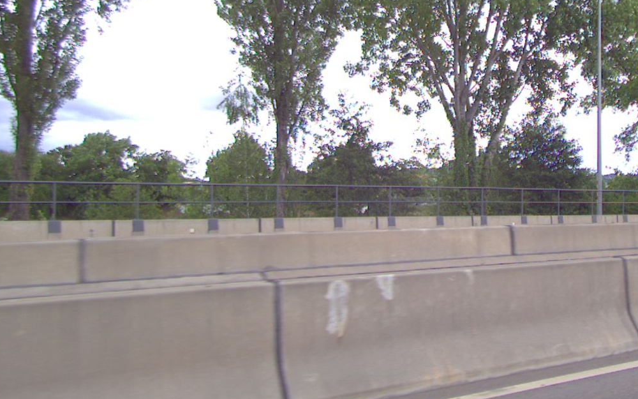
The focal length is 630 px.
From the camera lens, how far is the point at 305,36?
20.6m

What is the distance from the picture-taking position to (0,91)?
17647 mm

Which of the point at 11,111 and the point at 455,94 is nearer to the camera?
the point at 11,111

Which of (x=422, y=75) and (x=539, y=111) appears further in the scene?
(x=539, y=111)

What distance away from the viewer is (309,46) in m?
20.5

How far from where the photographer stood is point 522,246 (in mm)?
5606

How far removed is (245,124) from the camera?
84.4ft

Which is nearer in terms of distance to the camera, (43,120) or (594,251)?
(594,251)

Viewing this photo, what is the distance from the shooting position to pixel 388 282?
459 centimetres

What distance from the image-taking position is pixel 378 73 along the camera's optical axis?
2625 centimetres

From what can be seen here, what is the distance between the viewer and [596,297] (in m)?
5.54

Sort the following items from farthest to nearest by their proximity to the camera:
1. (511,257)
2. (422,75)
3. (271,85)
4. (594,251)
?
(422,75) → (271,85) → (594,251) → (511,257)

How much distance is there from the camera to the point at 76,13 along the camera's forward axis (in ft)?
60.1

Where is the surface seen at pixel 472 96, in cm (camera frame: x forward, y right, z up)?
(2534, 636, 410)

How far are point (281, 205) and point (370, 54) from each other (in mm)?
7981

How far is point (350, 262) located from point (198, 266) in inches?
44.5

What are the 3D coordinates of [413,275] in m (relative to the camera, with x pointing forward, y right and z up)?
(4.72, 0.72, -0.55)

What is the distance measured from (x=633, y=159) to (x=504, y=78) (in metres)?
20.4

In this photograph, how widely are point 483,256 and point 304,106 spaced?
1629 centimetres

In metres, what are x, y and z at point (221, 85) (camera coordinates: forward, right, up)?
(26.10, -3.85, 4.47)

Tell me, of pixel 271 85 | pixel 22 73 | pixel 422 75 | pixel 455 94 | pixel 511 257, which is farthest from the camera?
pixel 422 75

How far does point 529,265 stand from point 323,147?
2260 centimetres

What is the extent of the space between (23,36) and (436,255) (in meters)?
16.0
